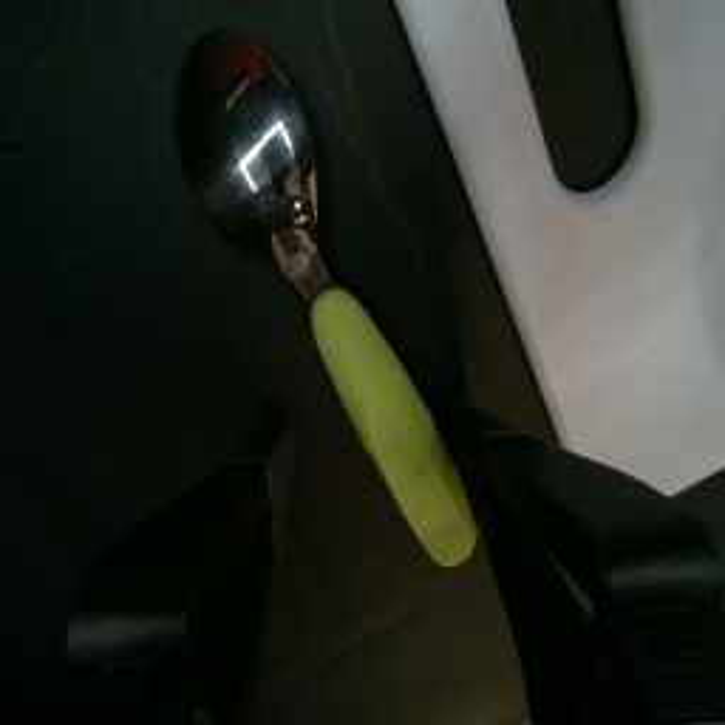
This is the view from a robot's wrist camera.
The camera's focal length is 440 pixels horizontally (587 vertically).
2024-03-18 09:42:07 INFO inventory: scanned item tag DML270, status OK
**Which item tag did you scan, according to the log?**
The scanned item tag was DML270.

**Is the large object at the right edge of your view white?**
Yes, it's white.

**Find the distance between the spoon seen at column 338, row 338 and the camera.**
Roughly 4.5 inches.

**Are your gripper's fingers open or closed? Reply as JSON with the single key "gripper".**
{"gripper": "open"}

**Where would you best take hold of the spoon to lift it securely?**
Close your fingers on either side of its thick handle, near the middle, rather than on the slippery metal end.

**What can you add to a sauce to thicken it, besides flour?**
Cornstarch mixed with cold water.

